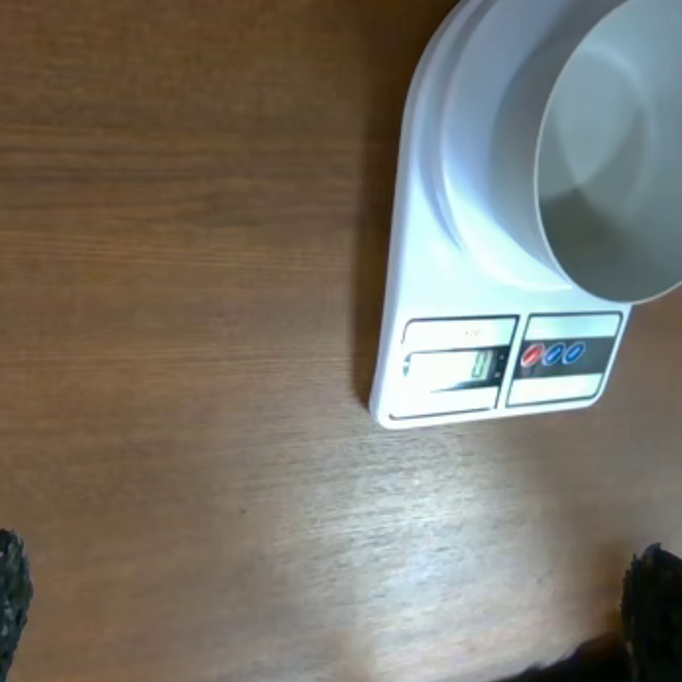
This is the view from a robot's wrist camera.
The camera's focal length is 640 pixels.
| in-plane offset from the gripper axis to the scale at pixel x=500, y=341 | Right: 8.5 centimetres, then down: 6.7 centimetres |
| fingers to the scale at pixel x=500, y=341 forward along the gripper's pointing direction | 23.0 centimetres |
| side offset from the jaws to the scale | Right: 8.5 centimetres |
